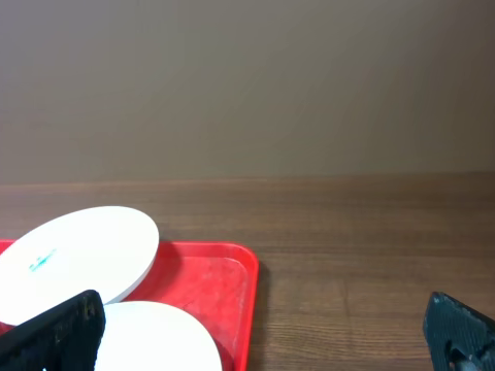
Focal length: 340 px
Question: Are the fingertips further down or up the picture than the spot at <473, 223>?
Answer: down

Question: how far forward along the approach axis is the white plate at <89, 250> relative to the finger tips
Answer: 27.3 cm

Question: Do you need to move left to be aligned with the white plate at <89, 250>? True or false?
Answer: true

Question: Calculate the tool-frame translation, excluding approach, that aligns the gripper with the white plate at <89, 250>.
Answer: 22.2 cm to the left; 17.9 cm down

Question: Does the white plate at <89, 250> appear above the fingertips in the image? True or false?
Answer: true

